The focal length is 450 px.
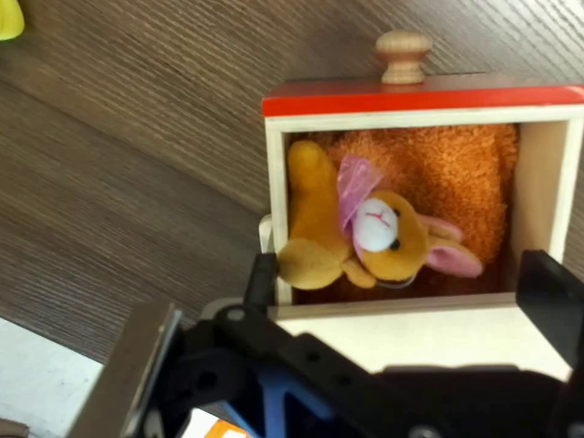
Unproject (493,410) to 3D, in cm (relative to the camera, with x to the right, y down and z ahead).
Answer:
(3.8, 3.6, 8.0)

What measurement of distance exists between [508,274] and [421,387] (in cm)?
13.5

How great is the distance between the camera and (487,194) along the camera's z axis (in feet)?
0.622

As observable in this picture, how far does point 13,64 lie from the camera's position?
25.0 cm

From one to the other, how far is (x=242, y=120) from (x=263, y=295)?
147mm

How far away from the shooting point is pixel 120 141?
0.263 m

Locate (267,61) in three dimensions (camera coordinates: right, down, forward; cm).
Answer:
(-1.2, -8.3, 23.9)

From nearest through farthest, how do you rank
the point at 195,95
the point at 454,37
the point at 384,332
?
the point at 384,332 → the point at 454,37 → the point at 195,95

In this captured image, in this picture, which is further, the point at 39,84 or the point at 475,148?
the point at 39,84

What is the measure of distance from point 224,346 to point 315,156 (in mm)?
92

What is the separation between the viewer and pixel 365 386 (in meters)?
0.080

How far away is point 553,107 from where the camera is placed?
14.9 cm

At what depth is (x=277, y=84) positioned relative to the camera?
0.243 meters

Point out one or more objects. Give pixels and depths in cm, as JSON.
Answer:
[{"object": "tan plush animal", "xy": [389, 239], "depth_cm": 16.7}]

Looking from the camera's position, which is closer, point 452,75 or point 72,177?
point 452,75

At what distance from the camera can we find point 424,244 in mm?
170

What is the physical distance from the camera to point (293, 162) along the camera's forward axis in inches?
7.05

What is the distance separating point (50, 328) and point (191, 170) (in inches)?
6.34
